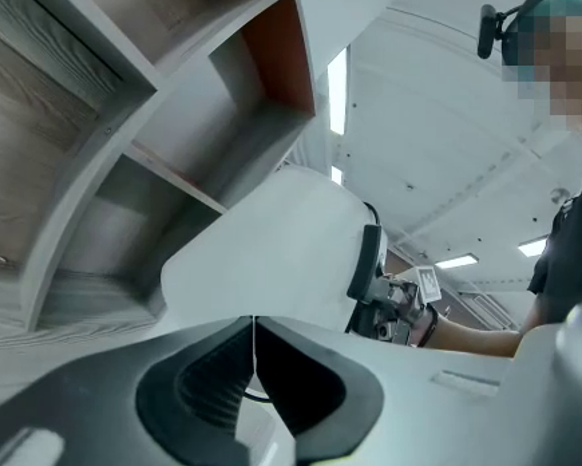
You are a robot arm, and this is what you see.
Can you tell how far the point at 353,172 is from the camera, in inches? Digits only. 144.7
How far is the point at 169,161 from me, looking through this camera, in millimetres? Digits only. 309
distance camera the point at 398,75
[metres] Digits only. 1.517
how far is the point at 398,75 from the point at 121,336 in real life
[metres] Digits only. 2.434
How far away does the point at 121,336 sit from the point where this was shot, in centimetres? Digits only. 24.6
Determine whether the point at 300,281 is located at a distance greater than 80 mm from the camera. Yep.
